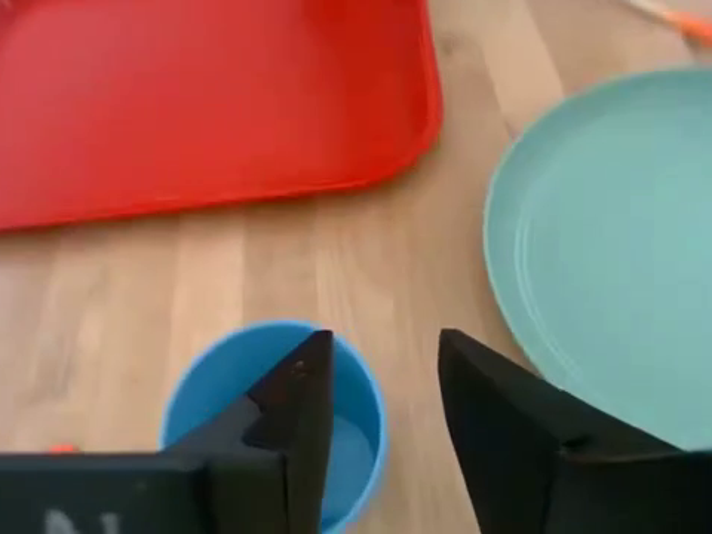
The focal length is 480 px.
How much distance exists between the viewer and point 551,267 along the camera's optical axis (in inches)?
10.93

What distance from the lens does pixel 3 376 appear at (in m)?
0.298

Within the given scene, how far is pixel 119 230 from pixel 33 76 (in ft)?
0.759

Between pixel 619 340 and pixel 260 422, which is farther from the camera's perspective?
pixel 619 340

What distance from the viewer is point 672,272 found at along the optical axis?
10.53 inches

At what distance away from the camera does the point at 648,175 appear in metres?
0.299

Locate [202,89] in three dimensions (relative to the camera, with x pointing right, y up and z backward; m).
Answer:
(-0.129, 0.148, -0.401)

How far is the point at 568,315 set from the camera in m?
0.264

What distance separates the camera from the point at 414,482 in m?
0.236

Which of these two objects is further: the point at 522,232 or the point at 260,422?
the point at 522,232

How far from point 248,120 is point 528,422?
352 millimetres

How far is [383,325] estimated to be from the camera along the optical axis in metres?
0.278

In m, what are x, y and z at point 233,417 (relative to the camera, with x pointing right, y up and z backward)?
(-0.017, -0.021, -0.065)

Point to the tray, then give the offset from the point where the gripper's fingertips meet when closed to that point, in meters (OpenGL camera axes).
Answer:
(155, 103), offset (-0.178, 0.158, -0.293)

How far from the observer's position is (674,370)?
0.796 ft

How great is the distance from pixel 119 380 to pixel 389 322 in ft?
0.543

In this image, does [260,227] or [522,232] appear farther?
[260,227]

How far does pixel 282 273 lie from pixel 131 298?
0.103 metres
